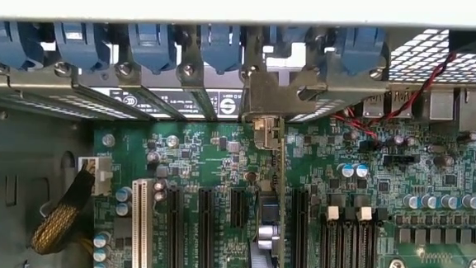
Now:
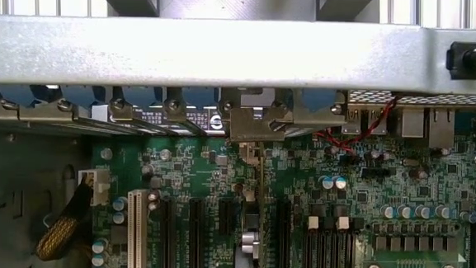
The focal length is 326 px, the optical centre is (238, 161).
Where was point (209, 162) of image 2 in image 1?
[220, 149]
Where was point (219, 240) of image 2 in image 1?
[231, 233]
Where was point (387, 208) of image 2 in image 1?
[411, 198]
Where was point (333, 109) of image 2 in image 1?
[373, 74]
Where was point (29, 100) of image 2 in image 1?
[20, 60]
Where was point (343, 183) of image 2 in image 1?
[364, 171]
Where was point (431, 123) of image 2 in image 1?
[461, 104]
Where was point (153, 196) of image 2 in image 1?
[159, 186]
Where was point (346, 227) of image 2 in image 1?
[369, 218]
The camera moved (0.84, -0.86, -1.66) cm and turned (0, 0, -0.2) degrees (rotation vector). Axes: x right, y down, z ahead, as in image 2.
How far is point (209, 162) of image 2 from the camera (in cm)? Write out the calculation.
Same point in image 1: (220, 149)
Lens distortion: small
Without the rotation = (220, 149) rotated by (0, 0, 0.2) degrees = (220, 149)
Disparity in y = 149 − 162 = -13 px
Pixels from centre = 149 − 161 = -12 px
Depth = (focal length × move down − pixels from centre × move ahead) / disparity = (326 × (-0.86) − (-12) × (-1.66)) / (-13) = (-280.36 − 19.92) / (-13) = -300.28 / (-13) = 23.1 cm
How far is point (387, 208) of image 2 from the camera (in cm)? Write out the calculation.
Same point in image 1: (411, 198)
Lens distortion: small
Without the rotation = (411, 198) rotated by (0, 0, 0.2) degrees = (411, 199)
Disparity in x = 411 − 387 = 24 px
Pixels from centre = 411 − 238 = 173 px
Depth = (focal length × move right − pixels from centre × move ahead) / disparity = (326 × 0.84 − 173 × (-1.66)) / 24 = (273.84 − (-287.18)) / 24 = 561.02 / 24 = 23.4 cm
